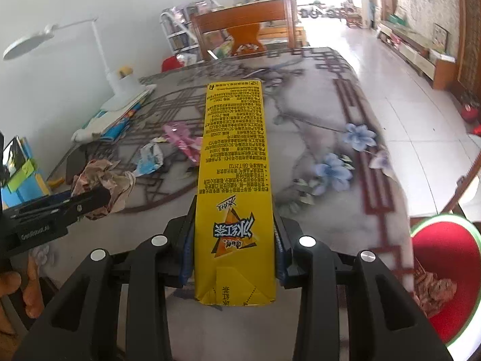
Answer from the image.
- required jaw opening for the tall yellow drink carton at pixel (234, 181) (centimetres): 3.6
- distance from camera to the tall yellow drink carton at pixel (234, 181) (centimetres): 10.0
